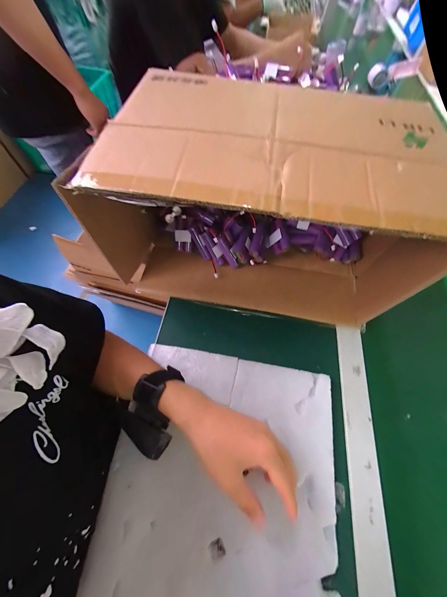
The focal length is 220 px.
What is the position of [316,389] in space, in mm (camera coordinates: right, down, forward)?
(136, 134, 321)

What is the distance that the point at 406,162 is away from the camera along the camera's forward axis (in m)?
0.236

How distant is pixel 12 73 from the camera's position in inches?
20.14

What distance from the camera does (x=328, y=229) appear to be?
1.339ft

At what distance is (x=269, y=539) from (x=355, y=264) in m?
0.438

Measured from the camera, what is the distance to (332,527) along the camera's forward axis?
0.841 feet

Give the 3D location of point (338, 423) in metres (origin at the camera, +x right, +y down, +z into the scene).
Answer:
(0.167, 0.181, 0.316)

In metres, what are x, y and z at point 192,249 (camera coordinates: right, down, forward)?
(-0.060, -0.096, 0.427)

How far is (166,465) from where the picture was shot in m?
0.275

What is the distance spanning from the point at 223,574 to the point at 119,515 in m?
0.130

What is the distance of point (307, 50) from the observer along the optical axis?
0.729 m

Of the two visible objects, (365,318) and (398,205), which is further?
(365,318)

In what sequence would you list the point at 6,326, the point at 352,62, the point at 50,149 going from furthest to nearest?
the point at 352,62 > the point at 50,149 > the point at 6,326

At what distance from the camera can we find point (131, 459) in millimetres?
276

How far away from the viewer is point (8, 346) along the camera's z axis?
0.150 metres

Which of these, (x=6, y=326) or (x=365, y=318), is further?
(x=365, y=318)

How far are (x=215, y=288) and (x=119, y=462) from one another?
0.915ft

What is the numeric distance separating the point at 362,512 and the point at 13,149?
2.151 m

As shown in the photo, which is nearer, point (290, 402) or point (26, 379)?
point (26, 379)

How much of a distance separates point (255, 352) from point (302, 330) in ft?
0.290

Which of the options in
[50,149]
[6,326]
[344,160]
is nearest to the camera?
[6,326]

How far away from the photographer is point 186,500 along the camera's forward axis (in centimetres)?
26.1
